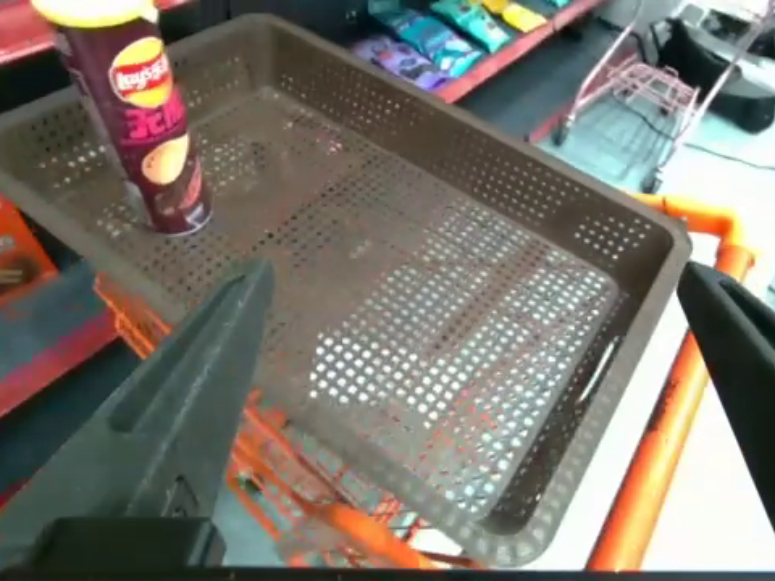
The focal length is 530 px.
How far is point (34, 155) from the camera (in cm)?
43.2
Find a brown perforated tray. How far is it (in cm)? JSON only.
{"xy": [414, 194], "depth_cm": 52.9}
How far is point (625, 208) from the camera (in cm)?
46.9
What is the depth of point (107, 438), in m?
0.073
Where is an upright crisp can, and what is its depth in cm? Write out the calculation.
Position in the image: (139, 121)
Edge pixels: (94, 125), (174, 85)
Apparent span = √((174 - 94)² + (125 - 85)²) = 89 px
True span ≈ 5.9 cm
Distance from the camera = focal length × true span / apparent span = 530 × 5.9 / 89 = 35.1 cm
